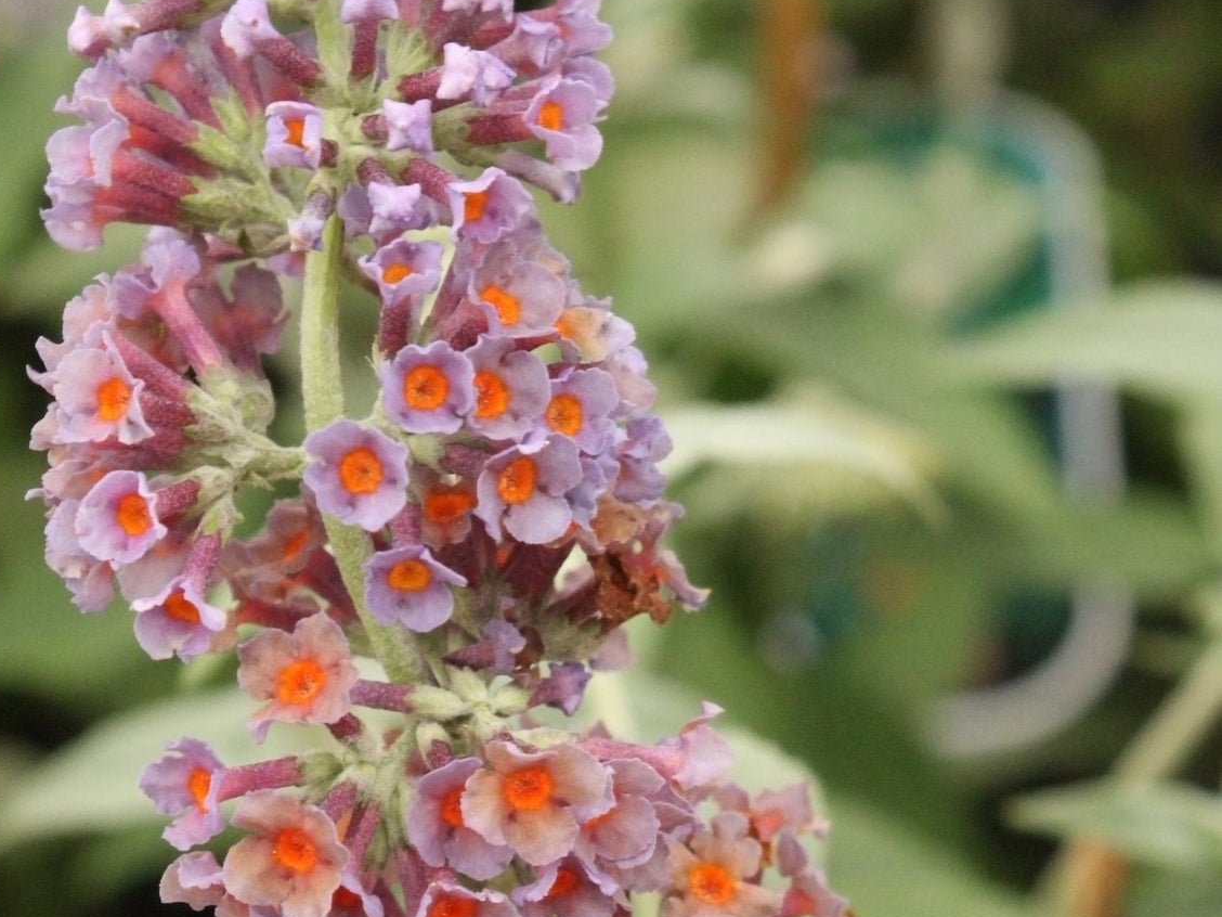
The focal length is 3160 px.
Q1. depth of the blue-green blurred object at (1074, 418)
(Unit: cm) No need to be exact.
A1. about 55 cm

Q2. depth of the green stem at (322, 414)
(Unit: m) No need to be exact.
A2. about 0.27 m

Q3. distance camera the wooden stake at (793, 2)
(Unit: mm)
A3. about 550 mm

